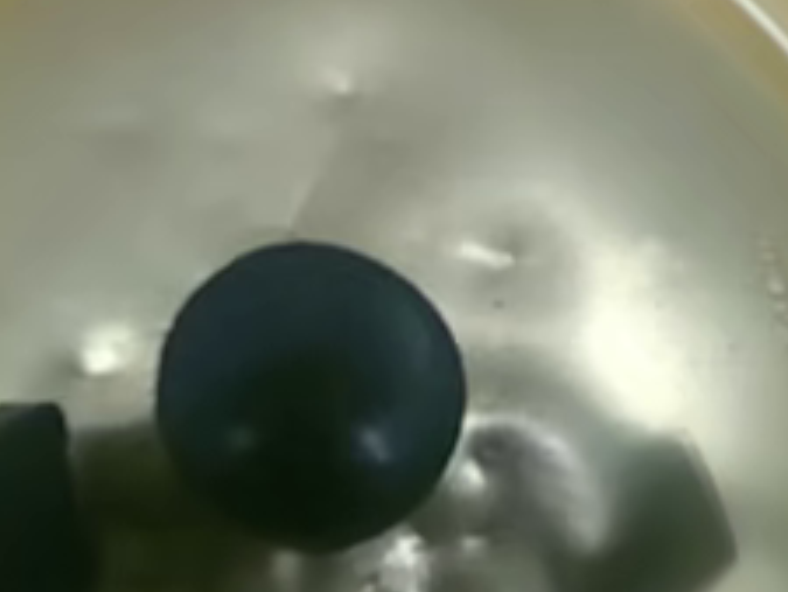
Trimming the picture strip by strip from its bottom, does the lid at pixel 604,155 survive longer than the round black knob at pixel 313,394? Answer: Yes.
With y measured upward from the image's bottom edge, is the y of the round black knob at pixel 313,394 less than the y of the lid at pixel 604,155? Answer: Yes.
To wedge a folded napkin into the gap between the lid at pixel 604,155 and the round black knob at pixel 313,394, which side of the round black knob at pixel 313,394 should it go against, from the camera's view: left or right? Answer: Right.
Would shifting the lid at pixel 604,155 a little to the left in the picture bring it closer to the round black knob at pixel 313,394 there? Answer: Yes.
